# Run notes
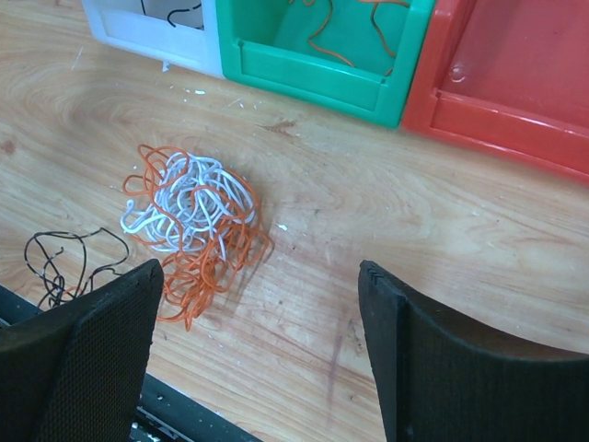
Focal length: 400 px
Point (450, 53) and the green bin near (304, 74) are 82 mm apart.
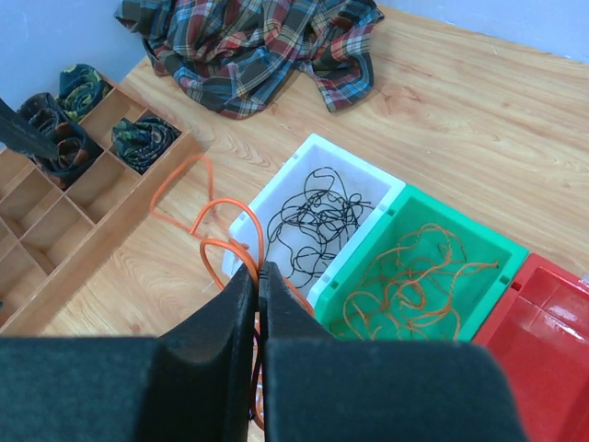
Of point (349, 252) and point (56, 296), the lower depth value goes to point (349, 252).
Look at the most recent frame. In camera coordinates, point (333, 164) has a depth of 448 mm.
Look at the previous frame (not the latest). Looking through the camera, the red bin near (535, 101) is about 238 mm away.
